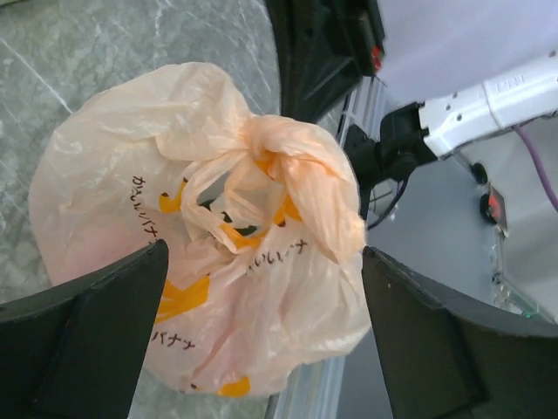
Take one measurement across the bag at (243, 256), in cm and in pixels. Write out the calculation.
True size ~ 26.9 cm
Edge pixels: (80, 108), (348, 352)
Size in pixels = sqrt((348 - 80)**2 + (352 - 108)**2) = 362 px
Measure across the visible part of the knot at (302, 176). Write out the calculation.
True size ~ 8.4 cm
Edge pixels: (289, 117), (319, 247)
Size in pixels = sqrt((319 - 289)**2 + (247 - 117)**2) = 133 px
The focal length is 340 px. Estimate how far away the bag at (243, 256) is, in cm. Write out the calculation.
Distance from the camera = focal length * true size / size in pixels = 340 * 26.9 / 362 = 25.3 cm
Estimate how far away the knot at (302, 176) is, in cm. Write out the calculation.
Distance from the camera = focal length * true size / size in pixels = 340 * 8.4 / 133 = 21.5 cm
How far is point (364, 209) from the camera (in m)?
0.565
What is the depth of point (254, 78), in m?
0.517
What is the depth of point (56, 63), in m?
0.349
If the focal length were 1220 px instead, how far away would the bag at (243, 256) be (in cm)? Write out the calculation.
Distance from the camera = focal length * true size / size in pixels = 1220 * 26.9 / 362 = 90.7 cm
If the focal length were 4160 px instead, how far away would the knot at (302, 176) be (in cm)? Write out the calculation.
Distance from the camera = focal length * true size / size in pixels = 4160 * 8.4 / 133 = 262.7 cm
